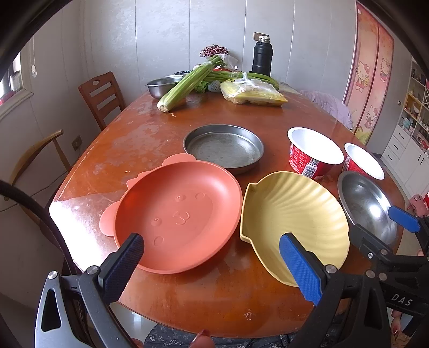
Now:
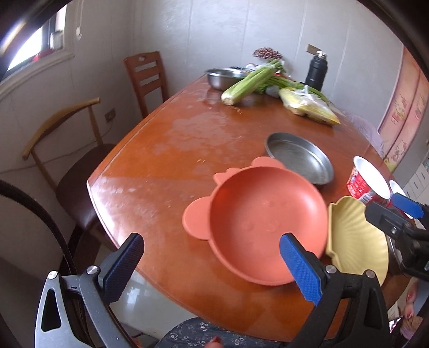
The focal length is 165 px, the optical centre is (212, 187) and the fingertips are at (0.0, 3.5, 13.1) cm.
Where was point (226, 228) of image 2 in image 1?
[137, 228]
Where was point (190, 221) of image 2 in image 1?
[102, 226]
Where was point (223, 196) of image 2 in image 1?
[132, 199]
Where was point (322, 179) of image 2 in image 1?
[253, 160]
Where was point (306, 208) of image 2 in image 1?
[219, 195]
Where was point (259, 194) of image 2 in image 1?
[171, 190]
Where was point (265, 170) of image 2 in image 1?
[176, 166]
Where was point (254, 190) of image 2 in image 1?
[166, 188]
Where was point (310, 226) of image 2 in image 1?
[223, 211]
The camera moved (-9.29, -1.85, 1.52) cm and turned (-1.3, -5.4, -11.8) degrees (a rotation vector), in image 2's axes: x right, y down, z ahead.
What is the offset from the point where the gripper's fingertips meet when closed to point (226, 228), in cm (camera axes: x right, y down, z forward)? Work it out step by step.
Same point in image 1: (137, 228)
Lens distortion: too large to triangulate
Depth by eye ≈ 16.7 cm
Right of the camera ≈ 1.4 cm
Down from the camera ≈ 4.3 cm
From the fingertips = (right, down, depth) - fingertips = (1.4, 4.3, 16.7) - (0.0, 3.5, 13.1) = (1.4, 0.8, 3.6) cm
Between the fingers? no
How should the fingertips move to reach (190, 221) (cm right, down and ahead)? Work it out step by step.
Same point in image 1: (102, 226)
Lens distortion: too large to triangulate
Depth by eye ≈ 14.9 cm
Right of the camera ≈ -2.1 cm
Down from the camera ≈ 3.2 cm
From the fingertips = (right, down, depth) - fingertips = (-2.1, 3.2, 14.9) - (0.0, 3.5, 13.1) = (-2.1, -0.3, 1.8) cm
Between the fingers? no
